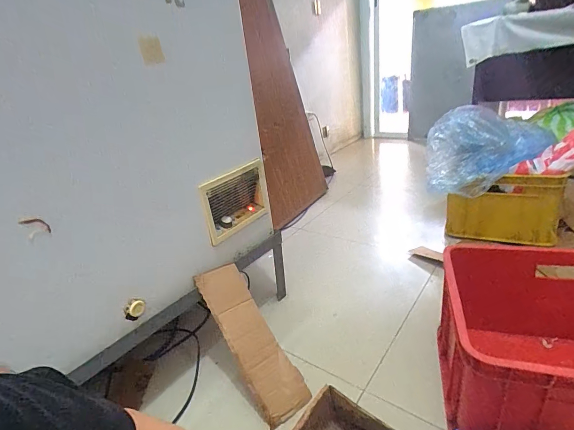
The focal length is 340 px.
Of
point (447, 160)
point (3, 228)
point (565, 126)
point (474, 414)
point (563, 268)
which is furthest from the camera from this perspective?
point (565, 126)

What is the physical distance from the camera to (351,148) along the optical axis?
2.621 m

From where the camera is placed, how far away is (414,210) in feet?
5.171

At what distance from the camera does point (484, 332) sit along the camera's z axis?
34.02 inches

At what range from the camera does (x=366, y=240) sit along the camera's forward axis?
4.748 feet

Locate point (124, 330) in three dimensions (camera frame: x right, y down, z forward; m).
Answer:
(-0.337, 0.239, 0.709)

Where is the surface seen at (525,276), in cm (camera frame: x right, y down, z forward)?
(55.2, 14.2, 79.1)

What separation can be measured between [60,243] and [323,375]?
62.9 centimetres

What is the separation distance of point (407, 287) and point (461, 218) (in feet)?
1.231

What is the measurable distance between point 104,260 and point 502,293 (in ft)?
2.905

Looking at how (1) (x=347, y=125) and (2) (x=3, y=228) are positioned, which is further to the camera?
(1) (x=347, y=125)

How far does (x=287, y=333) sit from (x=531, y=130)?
106.3 cm

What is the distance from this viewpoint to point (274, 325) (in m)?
1.000

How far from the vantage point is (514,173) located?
43.00 inches

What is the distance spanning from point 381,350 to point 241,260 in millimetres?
427

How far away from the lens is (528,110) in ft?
6.577

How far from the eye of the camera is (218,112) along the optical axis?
97.3 cm

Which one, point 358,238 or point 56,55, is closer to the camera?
point 56,55

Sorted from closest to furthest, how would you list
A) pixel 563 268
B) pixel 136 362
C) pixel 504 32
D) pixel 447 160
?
1. pixel 563 268
2. pixel 136 362
3. pixel 447 160
4. pixel 504 32

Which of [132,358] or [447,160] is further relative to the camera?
[447,160]

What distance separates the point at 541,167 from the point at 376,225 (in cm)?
66.5

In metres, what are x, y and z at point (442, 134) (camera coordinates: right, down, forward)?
(0.552, -0.287, 1.215)

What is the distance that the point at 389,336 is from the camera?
2.906 feet
